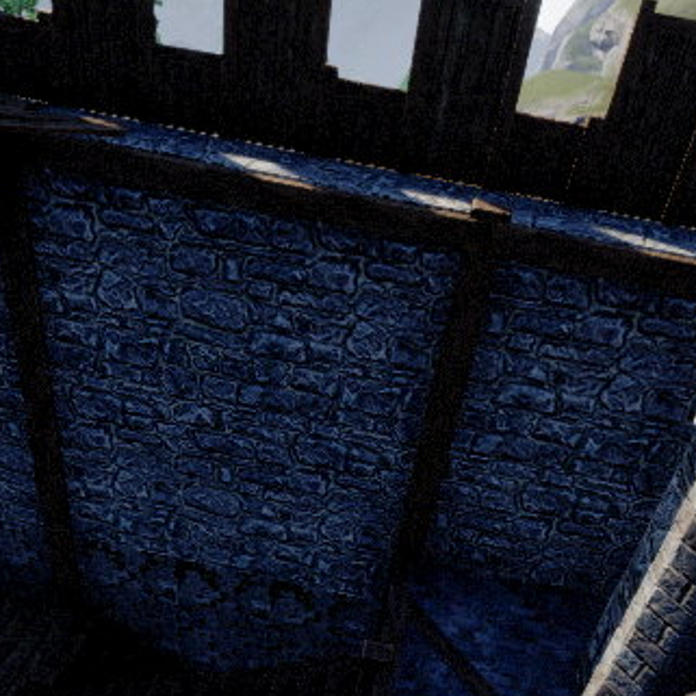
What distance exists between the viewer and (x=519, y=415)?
8.15m

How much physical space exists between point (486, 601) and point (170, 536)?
4.70 m

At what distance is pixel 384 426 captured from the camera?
28.1 ft

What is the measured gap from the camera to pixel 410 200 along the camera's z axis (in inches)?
285

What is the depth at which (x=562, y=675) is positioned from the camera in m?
8.16

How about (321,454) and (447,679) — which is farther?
(321,454)

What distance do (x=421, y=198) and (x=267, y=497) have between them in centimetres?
461

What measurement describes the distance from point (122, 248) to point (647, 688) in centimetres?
689

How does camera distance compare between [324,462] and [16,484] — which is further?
[16,484]

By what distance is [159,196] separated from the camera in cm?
773

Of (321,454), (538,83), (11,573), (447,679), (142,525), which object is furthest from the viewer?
(538,83)

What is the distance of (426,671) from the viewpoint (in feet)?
26.3

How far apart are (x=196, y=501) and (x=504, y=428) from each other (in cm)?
447

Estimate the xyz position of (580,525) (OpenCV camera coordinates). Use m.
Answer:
(3.05, 2.34, 8.75)

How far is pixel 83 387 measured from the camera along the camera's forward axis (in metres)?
9.16

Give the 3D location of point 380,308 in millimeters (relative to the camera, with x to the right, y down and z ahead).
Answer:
(382, -407, 7851)

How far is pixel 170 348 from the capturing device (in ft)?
28.3

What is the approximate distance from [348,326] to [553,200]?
107 inches

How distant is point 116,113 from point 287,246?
265cm

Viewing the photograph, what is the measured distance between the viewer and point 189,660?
456 inches

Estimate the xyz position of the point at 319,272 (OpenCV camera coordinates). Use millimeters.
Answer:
(-291, -802, 7781)

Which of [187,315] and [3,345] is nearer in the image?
[187,315]

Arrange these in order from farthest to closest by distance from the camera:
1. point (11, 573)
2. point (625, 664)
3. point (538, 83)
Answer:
point (538, 83)
point (11, 573)
point (625, 664)
